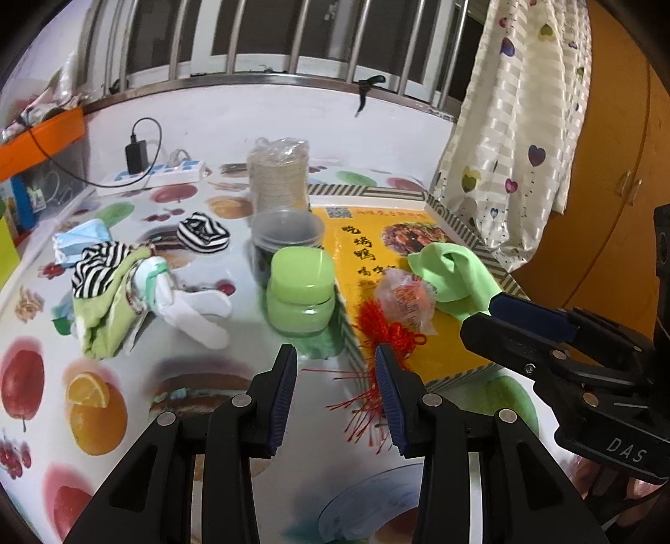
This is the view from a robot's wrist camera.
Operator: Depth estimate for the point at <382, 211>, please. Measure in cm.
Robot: 40.8 centimetres
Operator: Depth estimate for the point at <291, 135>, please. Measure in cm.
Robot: 52.8 centimetres
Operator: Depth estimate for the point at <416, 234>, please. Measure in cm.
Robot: 36.6 centimetres
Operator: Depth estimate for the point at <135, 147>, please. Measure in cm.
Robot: 34.1 centimetres
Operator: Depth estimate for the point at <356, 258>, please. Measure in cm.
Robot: 29.8 centimetres
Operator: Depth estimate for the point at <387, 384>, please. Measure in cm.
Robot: 9.4 centimetres
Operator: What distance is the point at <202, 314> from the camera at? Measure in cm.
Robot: 19.6 centimetres
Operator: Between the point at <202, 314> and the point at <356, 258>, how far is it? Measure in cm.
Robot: 18.0 centimetres
